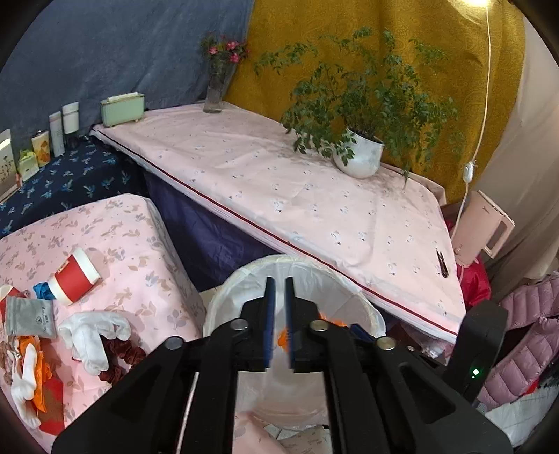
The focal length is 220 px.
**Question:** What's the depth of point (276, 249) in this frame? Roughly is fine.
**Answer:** 37 centimeters

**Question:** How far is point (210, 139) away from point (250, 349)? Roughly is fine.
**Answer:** 68 centimeters

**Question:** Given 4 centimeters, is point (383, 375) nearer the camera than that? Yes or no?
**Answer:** no

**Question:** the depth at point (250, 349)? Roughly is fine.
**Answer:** 7 centimeters

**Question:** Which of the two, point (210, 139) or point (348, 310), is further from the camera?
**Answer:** point (210, 139)

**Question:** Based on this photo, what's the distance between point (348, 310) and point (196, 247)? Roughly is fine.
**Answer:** 61 centimeters

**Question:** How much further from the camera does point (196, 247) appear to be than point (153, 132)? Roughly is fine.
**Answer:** 16 centimeters

